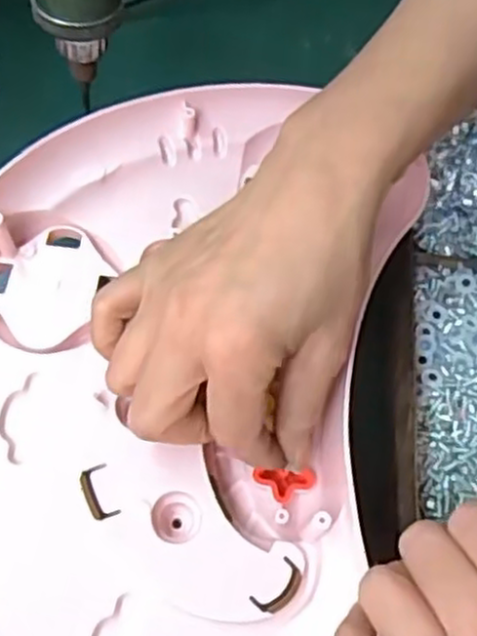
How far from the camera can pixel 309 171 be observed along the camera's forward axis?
291 millimetres

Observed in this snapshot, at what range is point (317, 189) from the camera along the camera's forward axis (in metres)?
0.286

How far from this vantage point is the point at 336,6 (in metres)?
0.512

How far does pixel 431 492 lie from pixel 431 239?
0.129 metres

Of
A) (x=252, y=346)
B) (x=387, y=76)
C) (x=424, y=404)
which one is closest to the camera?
(x=252, y=346)

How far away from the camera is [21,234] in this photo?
0.364m

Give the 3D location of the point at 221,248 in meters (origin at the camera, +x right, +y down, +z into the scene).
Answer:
(-0.007, -0.028, 0.294)

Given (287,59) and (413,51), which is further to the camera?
(287,59)

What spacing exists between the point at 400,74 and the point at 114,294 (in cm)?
15.0

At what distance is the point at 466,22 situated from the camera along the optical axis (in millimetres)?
304

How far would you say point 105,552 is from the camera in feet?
1.007

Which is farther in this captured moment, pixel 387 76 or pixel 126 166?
pixel 126 166

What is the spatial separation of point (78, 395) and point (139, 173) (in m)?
0.121

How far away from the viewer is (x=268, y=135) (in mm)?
391

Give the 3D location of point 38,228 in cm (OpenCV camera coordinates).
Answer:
(-10.0, -4.5, 36.7)

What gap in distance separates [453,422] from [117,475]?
153mm

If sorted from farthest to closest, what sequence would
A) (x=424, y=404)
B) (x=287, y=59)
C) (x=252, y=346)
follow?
(x=287, y=59), (x=424, y=404), (x=252, y=346)

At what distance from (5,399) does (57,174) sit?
4.48 inches

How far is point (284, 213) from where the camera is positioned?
28.7cm

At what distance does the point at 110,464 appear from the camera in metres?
0.320

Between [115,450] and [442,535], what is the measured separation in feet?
0.452

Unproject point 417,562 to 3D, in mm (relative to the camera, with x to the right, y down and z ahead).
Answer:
(63, 85, 266)
